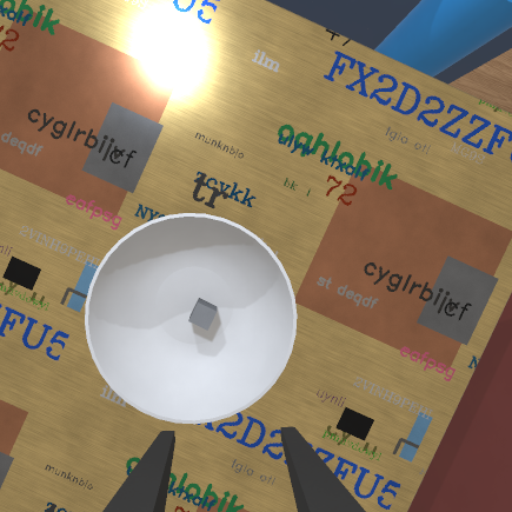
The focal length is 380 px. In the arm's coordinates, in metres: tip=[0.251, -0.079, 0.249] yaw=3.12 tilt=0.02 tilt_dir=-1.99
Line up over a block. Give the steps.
Block: at (203, 313)
Going straight down, the gripper lands at: (221, 296)
Error right in the image ≈ -0.017 m
Error up in the image ≈ -0.010 m
Image right, in the arm's axes = (cos(yaw), sin(yaw)) = (cos(3.12), sin(3.12)) = (-1.000, 0.022)
Image up, in the arm's axes = (-sin(yaw), cos(yaw)) = (-0.022, -1.000)
Move = error right × image right + error up × image up = -0.017 × (-1.000, 0.022) + (-0.010) × (-0.022, -1.000) = (0.017, 0.010) m
Target = tip + move = (0.251, -0.079) + (0.017, 0.010) = (0.268, -0.069) m
Distance to move = √(0.017² + 0.010²) = 0.01972 m
Already lined up (within 0.02 m)? 0.01972 < 0.02, so yes
